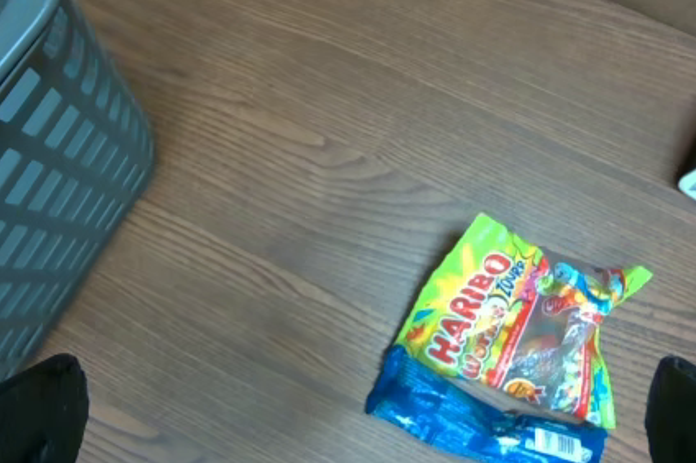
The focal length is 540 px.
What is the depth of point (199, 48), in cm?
50.4
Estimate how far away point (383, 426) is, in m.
0.436
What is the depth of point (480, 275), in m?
0.435
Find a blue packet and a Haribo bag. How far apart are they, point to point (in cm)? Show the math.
Blue packet: pixel (516, 442), depth ≈ 40.0 cm
Haribo bag: pixel (512, 306), depth ≈ 43.8 cm
Gap in the image plane ≈ 9.6 cm
Depth gap = 43.8 − 40.0 = 3.8 cm
Distance = √(gap in the image plane² + depth gap²) = √(9.6² + 3.8²) = 10.3 cm
